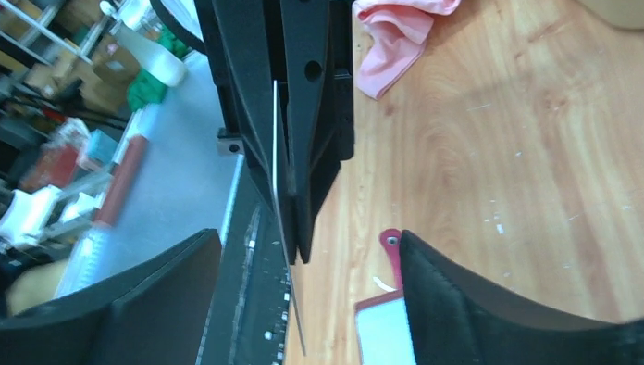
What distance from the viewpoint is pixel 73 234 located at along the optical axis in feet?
2.740

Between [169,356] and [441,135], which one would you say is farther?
[441,135]

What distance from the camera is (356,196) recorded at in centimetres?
42.7

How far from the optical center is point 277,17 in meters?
0.172

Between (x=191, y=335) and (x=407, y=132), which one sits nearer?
(x=191, y=335)

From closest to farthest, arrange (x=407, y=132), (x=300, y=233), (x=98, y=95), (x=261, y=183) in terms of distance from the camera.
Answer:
1. (x=300, y=233)
2. (x=261, y=183)
3. (x=407, y=132)
4. (x=98, y=95)

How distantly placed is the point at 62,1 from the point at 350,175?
4459mm

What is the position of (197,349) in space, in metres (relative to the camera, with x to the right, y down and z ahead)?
(-0.040, 0.053, 0.126)

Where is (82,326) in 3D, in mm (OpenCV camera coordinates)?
(-41, 24, 67)

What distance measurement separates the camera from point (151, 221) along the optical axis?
0.663 meters

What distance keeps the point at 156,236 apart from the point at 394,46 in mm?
454

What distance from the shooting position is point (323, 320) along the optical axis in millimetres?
373

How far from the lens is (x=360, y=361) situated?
33.1 centimetres

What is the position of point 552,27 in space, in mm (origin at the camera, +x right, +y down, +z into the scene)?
(224, -151, 385)

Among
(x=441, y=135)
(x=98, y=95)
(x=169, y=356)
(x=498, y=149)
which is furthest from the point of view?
(x=98, y=95)

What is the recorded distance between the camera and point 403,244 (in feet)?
0.461

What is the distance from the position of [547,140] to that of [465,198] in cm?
8.2

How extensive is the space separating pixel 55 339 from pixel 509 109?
387 millimetres

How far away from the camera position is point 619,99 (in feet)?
1.027

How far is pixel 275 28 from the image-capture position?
17.3 centimetres

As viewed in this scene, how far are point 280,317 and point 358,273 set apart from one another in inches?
3.80

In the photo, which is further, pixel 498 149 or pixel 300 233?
pixel 498 149

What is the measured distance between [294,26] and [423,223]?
24.3 centimetres
